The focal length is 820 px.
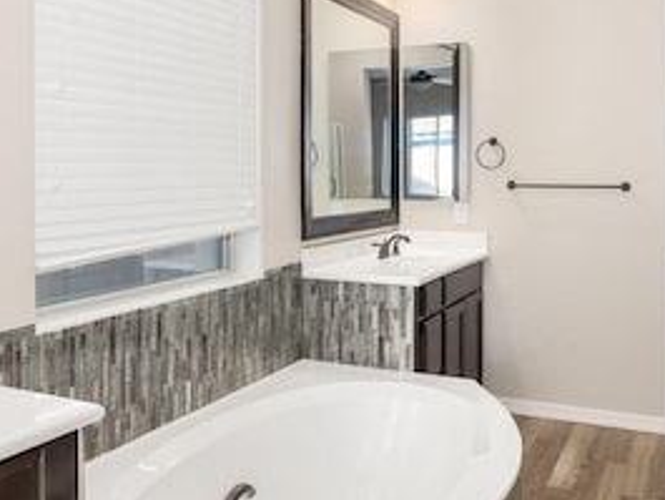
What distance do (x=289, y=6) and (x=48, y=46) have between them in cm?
136

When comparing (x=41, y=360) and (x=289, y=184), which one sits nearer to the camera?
(x=41, y=360)

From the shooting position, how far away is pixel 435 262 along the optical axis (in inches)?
152

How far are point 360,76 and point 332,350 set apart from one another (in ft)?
4.30

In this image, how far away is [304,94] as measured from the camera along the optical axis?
3.29m

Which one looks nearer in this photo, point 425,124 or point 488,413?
point 488,413

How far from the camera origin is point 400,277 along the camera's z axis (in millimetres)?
3353

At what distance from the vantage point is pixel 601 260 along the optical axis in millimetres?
4077

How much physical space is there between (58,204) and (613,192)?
282cm

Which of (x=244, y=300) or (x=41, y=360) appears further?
(x=244, y=300)

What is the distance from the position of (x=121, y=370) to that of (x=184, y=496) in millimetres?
386

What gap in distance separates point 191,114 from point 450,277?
157cm

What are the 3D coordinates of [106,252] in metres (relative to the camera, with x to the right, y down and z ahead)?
(-0.64, 0.00, 2.31)

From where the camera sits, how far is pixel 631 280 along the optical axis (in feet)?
13.3

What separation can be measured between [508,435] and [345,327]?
0.96 m

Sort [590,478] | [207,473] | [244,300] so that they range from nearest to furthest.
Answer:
1. [207,473]
2. [244,300]
3. [590,478]

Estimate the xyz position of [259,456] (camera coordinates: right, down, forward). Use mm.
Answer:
(-233, 644, 2693)

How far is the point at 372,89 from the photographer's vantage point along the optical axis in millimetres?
3968

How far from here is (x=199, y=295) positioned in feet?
8.92

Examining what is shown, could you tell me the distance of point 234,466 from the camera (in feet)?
8.48

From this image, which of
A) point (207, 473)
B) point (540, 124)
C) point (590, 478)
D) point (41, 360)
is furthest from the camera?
point (540, 124)

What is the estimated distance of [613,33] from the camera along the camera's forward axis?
394cm

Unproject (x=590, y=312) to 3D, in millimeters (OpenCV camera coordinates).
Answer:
(1273, 295, 4129)
